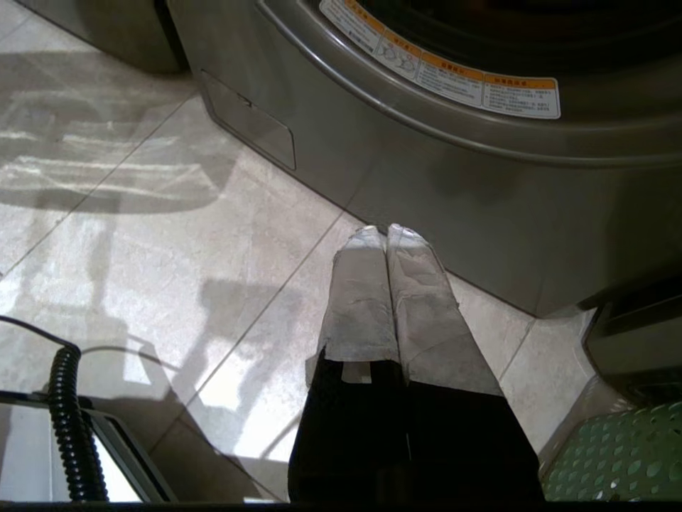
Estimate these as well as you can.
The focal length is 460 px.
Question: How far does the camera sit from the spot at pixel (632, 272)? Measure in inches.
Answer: 17.9 inches

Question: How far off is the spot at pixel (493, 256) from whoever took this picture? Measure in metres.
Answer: 0.567 metres

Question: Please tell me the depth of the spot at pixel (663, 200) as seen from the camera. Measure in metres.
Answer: 0.356 metres

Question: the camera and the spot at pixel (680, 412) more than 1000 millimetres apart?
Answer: No

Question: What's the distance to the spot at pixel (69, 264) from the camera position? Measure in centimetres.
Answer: 67.0 centimetres

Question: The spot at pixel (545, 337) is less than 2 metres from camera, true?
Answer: Yes

